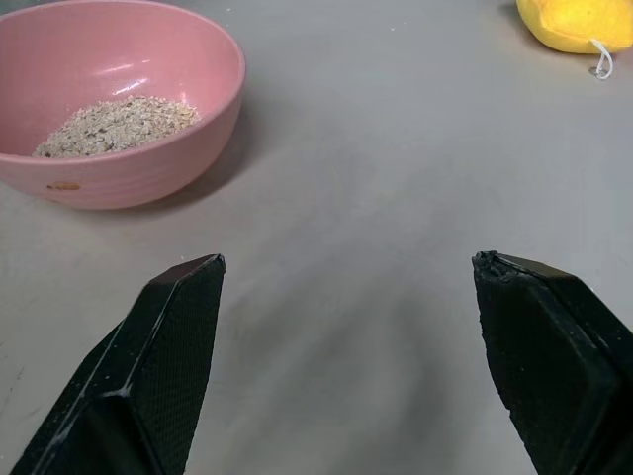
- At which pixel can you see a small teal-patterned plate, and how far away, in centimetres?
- small teal-patterned plate not visible
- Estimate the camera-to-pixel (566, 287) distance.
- 7 centimeters
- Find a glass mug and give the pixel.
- not in frame
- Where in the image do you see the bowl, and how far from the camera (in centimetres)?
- (120, 110), 23 centimeters
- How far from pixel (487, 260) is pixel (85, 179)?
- 14 centimeters
